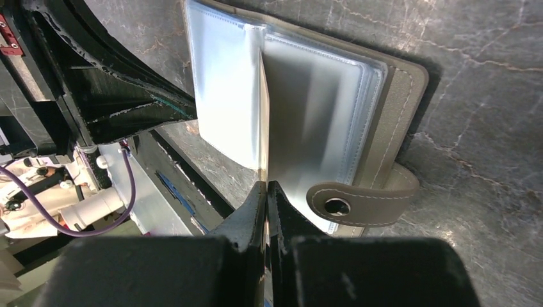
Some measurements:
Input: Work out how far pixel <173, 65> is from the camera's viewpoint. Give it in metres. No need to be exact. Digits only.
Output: 0.24
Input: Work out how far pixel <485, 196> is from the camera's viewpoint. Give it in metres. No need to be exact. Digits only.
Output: 0.10
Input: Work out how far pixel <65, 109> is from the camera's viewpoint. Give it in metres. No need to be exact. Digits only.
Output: 0.17
